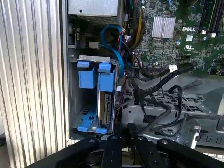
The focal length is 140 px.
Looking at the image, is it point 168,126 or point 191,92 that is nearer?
point 168,126

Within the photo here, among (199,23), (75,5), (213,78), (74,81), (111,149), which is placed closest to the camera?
(111,149)

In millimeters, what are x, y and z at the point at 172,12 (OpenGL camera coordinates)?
(124, 149, -282)

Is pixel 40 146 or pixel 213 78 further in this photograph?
pixel 213 78

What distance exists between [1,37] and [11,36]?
0.095 feet

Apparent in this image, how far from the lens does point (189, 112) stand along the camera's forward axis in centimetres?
25.6

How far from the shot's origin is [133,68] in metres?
0.330

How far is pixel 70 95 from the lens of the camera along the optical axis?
8.78 inches

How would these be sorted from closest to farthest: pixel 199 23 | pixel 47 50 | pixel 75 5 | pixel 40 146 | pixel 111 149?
pixel 111 149 → pixel 75 5 → pixel 40 146 → pixel 199 23 → pixel 47 50

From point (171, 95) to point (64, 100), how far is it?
0.836ft

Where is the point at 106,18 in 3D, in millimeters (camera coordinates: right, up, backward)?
(-8, 88, -178)

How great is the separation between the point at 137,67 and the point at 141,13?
0.412ft

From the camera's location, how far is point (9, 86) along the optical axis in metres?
0.402

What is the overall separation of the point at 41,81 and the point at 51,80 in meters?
0.030

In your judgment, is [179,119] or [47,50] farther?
[47,50]

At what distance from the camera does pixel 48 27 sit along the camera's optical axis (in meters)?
0.341

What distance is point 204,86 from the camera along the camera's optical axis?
0.328 m

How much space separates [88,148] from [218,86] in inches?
13.89

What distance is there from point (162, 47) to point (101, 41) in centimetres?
14.0

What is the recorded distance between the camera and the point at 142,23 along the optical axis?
226 mm

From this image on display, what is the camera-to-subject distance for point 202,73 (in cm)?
31.8

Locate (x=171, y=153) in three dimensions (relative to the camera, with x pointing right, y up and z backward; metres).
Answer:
(0.041, -0.047, -0.094)

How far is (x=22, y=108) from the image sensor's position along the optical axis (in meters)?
0.415
